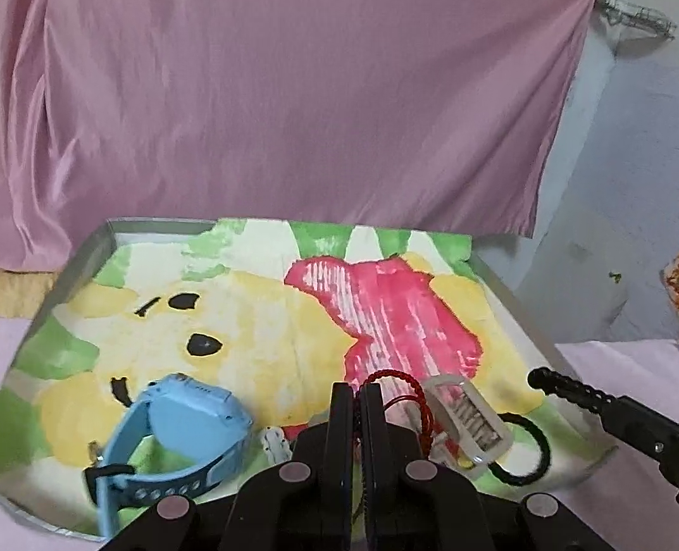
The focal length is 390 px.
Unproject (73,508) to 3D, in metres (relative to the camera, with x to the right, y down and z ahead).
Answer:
(-0.125, 0.105, 0.124)

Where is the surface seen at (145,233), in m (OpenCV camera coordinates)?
(-0.165, -0.037, 0.301)

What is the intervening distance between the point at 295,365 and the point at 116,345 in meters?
0.120

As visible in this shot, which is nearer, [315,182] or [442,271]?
[442,271]

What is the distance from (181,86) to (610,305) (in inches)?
52.47

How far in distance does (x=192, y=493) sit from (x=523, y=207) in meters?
1.218

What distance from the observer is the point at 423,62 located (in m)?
0.839

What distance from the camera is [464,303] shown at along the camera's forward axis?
335mm

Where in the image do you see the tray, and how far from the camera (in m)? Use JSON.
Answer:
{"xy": [500, 292], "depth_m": 0.331}

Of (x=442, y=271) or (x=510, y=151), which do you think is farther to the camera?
(x=510, y=151)

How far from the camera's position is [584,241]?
3.757ft

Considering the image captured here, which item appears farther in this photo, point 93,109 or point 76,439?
point 93,109

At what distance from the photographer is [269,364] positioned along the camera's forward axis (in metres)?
0.239

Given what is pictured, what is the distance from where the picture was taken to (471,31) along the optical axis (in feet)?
2.645

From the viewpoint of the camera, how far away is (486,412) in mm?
201

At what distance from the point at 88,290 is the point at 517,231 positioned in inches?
47.92

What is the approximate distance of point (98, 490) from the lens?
0.344ft

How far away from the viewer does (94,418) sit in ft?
0.558
